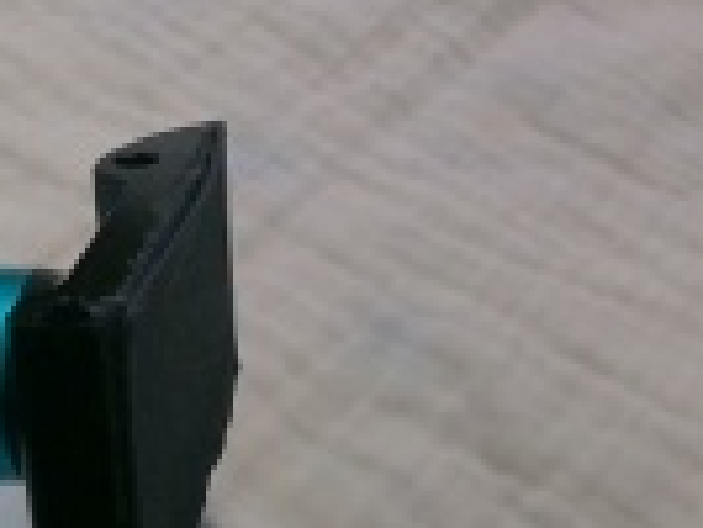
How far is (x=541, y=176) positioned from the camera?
0.220 m

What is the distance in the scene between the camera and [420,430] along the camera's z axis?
18.9 centimetres

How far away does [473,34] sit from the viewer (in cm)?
24.1

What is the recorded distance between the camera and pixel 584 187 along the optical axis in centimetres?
21.9

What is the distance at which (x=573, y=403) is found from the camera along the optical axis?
193 mm

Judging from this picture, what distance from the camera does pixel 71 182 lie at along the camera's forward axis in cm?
21.5

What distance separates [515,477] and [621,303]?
4.0cm

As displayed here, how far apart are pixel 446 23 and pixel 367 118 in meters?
0.033

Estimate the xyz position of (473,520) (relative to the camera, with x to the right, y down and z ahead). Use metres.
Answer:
(0.019, 0.039, 0.181)

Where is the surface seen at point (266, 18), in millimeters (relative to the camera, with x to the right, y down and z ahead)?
(-18, -52, 241)

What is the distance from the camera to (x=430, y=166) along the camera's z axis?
0.724 feet

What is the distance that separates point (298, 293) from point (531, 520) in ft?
0.181

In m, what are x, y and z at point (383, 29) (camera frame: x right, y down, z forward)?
(0.007, -0.050, 0.241)

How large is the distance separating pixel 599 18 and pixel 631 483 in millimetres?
107

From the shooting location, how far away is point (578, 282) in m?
0.207

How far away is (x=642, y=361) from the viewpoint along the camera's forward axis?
0.198m
